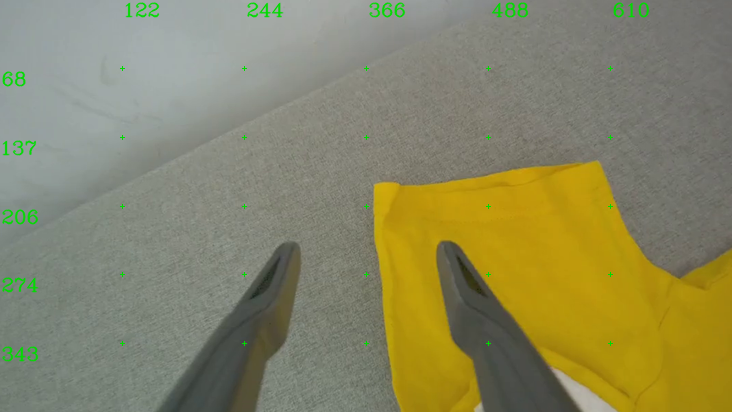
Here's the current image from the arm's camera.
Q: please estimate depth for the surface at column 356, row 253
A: The surface at column 356, row 253 is at a depth of 19.8 cm.
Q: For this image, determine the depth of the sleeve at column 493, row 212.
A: Judging by eye, the sleeve at column 493, row 212 is 19.0 cm from the camera.
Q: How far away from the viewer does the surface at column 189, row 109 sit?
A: The distance between the camera and the surface at column 189, row 109 comes out to 34.0 cm.
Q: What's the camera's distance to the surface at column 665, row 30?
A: The surface at column 665, row 30 sits 21.9 cm from the camera.
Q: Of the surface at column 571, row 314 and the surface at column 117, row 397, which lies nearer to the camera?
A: Looking at the surface at column 571, row 314 and the surface at column 117, row 397, the camera sits closer to the surface at column 571, row 314.
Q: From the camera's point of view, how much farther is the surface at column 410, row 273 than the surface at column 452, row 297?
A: Seen from the camera, the surface at column 410, row 273 lies further off than the surface at column 452, row 297 by about 9.9 cm.
